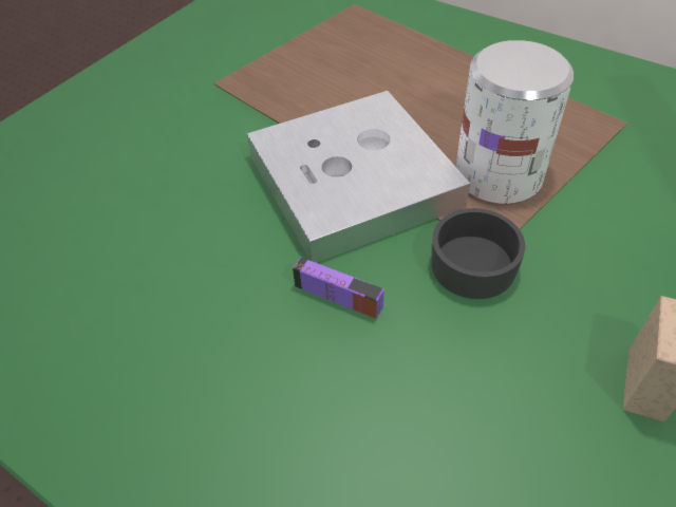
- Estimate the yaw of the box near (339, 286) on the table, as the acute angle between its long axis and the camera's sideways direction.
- 27 deg
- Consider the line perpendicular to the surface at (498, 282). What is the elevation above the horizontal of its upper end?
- 2 deg
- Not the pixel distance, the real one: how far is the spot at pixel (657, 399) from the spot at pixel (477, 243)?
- 17 cm
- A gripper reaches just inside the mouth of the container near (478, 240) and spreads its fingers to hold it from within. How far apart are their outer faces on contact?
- 6 cm
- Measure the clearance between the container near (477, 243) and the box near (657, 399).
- 9 cm
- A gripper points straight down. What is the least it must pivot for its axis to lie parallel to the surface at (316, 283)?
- 1 deg
